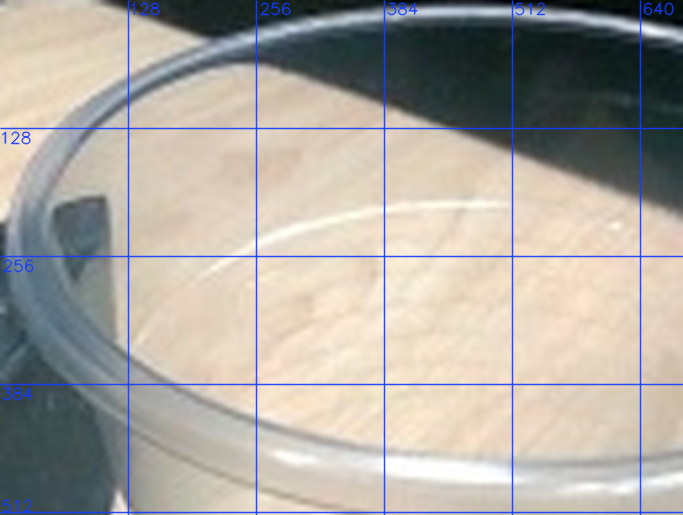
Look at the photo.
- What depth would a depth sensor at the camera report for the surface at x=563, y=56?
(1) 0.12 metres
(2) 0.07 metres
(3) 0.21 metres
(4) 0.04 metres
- (1) 0.12 metres
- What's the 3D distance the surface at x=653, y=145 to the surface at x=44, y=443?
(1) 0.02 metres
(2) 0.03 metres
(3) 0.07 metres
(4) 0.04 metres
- (3) 0.07 metres
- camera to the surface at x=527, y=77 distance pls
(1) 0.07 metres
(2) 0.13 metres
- (2) 0.13 metres
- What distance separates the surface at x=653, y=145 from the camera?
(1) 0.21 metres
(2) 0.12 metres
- (2) 0.12 metres
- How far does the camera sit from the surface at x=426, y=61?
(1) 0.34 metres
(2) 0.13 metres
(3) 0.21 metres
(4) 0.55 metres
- (2) 0.13 metres
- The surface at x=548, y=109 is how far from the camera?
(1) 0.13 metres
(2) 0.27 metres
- (1) 0.13 metres
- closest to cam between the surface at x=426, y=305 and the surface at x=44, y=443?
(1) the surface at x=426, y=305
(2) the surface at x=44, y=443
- (2) the surface at x=44, y=443
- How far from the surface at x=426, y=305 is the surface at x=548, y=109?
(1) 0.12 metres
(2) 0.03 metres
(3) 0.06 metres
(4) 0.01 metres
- (2) 0.03 metres
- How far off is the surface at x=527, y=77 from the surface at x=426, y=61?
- 0.01 metres
